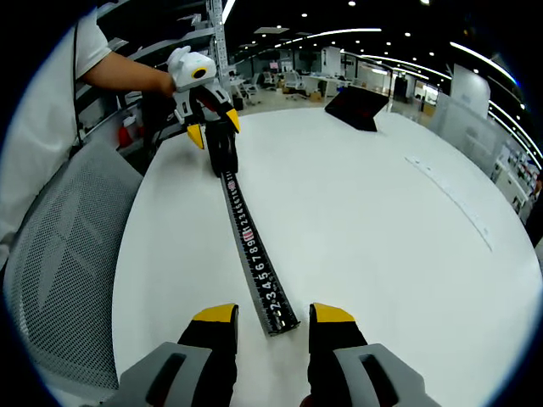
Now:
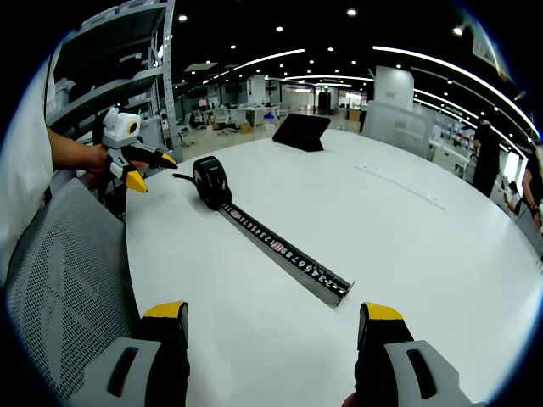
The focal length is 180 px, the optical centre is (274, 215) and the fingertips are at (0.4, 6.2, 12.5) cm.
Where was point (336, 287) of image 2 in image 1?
[280, 314]
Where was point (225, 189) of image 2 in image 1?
[231, 154]
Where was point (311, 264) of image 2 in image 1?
[269, 272]
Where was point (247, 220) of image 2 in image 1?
[237, 195]
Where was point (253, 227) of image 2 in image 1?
[238, 204]
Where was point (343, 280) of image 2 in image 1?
[291, 310]
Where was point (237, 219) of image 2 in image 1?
[230, 191]
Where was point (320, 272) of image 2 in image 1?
[273, 287]
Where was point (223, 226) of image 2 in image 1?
[215, 196]
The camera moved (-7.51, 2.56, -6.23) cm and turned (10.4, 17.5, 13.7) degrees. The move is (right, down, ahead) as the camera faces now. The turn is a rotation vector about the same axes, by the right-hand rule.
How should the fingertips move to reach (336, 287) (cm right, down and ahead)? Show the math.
Same point in image 1: (280, 314)
Lens distortion: noticeable, but triangulation still works here
With the camera's turn undone = (280, 314) rotated by (-10.4, -17.5, -13.7) degrees = (253, 366)
Shift in x = 253 − 336 = -83 px
Pixels from centre = 253 − 274 = -21 px
Depth = (focal length × move right − pixels from centre × move ahead) ÷ shift = (180 × (-7.51) − (-21) × (-6.23)) ÷ (-83) = (-1351.8 − 130.83) ÷ (-83) = -1482.63 ÷ (-83) = 17.9 cm
Right of the camera ≈ 6.8 cm
Down from the camera ≈ 7.9 cm
From the fingertips = (right, down, depth) − fingertips = (6.8, 7.9, 17.9) − (0.4, 6.2, 12.5) = (6.4, 1.7, 5.4) cm
Would closing now pinch that exact spot? no
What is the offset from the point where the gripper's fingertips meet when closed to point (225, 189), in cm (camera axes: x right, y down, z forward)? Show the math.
Same point in image 1: (231, 154)
Lens distortion: small
With the camera's turn undone = (231, 154) rotated by (-10.4, -17.5, -13.7) degrees = (158, 203)
Shift in x = 158 − 225 = -67 px
Pixels from centre = 158 − 274 = -116 px
Depth = (focal length × move right − pixels from centre × move ahead) ÷ shift = (180 × (-7.51) − (-116) × (-6.23)) ÷ (-67) = (-1351.8 − 722.68) ÷ (-67) = -2074.48 ÷ (-67) = 31.0 cm
Right of the camera ≈ -8.7 cm
Down from the camera ≈ -4.6 cm
From the fingertips = (right, down, depth) − fingertips = (-8.7, -4.6, 31.0) − (0.4, 6.2, 12.5) = (-9.1, -10.8, 18.5) cm
Would closing now pinch that exact spot? no
